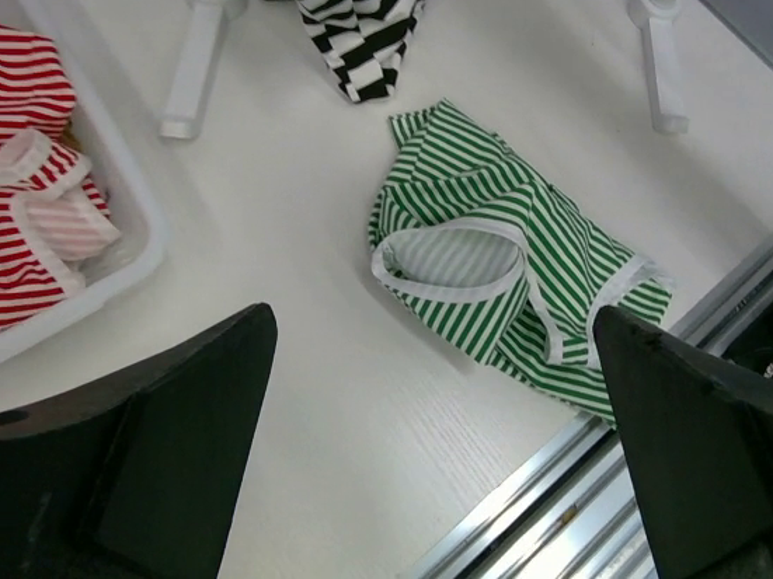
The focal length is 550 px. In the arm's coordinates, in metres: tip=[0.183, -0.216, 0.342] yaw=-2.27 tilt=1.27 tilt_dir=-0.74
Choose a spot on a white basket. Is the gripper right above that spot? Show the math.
White basket: pixel (105, 145)
Spot straight below the gripper: (380, 425)
Gap right in the image ≈ -0.216 m
Gap up in the image ≈ 0.179 m
Image right, in the arm's axes = (cos(yaw), sin(yaw)) = (cos(-2.27), sin(-2.27)) = (-0.644, -0.765)
Image up, in the arm's axes = (-sin(yaw), cos(yaw)) = (0.765, -0.644)
Move = gap right · image right + gap up · image up = -0.216 · (-0.644, -0.765) + 0.179 · (0.765, -0.644) = (0.276, 0.050) m
Goal = tip + move = (0.183, -0.216) + (0.276, 0.050) = (0.459, -0.166) m
Length of the move = √(0.276² + 0.050²) = 0.280 m
Lined up (within 0.02 m)? 0.280 ≥ 0.02, so no
